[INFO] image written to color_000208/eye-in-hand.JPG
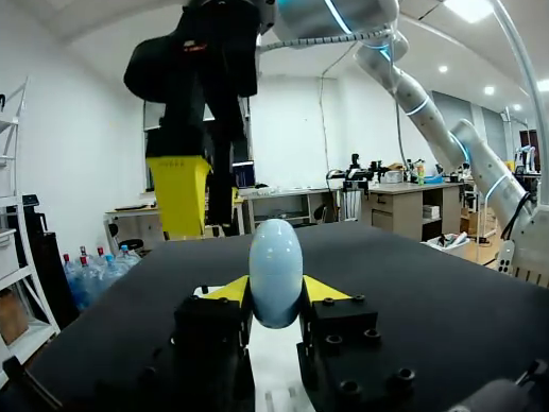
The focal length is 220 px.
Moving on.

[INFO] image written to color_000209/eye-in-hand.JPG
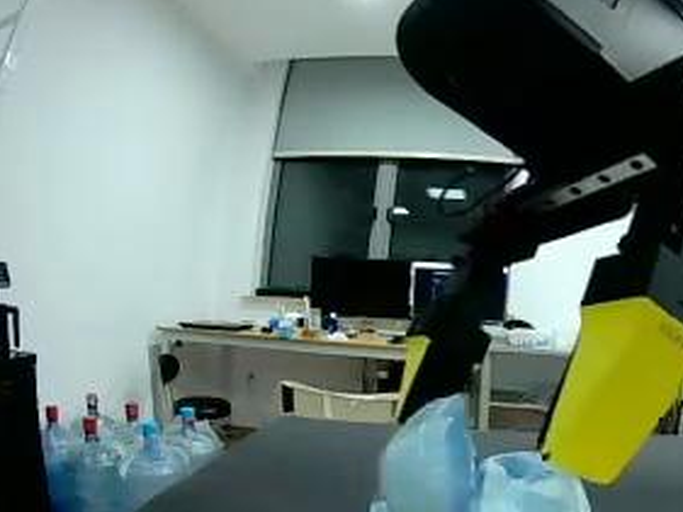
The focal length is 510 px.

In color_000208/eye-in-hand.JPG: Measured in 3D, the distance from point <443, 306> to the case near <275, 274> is 26.2 cm.
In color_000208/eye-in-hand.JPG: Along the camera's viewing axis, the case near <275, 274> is 9.9 cm out.
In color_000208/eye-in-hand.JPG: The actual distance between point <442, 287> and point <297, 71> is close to 324.1 cm.
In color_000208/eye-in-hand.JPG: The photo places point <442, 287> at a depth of 24.9 cm.
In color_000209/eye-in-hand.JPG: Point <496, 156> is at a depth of 299.4 cm.
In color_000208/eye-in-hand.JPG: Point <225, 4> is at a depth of 12.3 cm.
